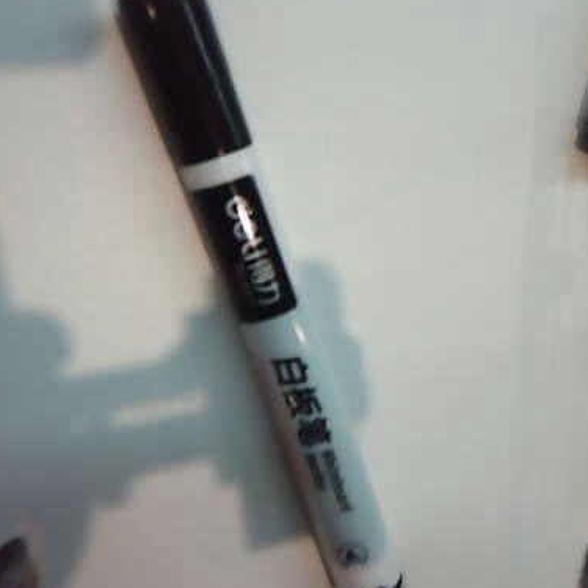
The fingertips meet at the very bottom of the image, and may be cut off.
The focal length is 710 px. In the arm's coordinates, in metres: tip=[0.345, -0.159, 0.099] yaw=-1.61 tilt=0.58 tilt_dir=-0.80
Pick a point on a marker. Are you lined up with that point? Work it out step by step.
Marker: pixel (165, 22)
Going straight down, the gripper lands at: (203, 427)
Gap right in the picture ≈ -0.010 m
Gap up in the picture ≈ 0.081 m
Picture right, in the arm's axes = (cos(yaw), sin(yaw)) = (cos(-1.61), sin(-1.61)) = (-0.039, -0.999)
Picture up, in the arm's axes = (-sin(yaw), cos(yaw)) = (0.999, -0.039)
Move = gap right × picture right + gap up × picture up = -0.010 × (-0.039, -0.999) + 0.081 × (0.999, -0.039) = (0.081, 0.007) m
New position = tip + move = (0.345, -0.159) + (0.081, 0.007) = (0.426, -0.152) m
Distance to move = √(0.081² + 0.007²) = 0.081 m
Lined up (within 0.02 m)? 0.081 ≥ 0.02, so no
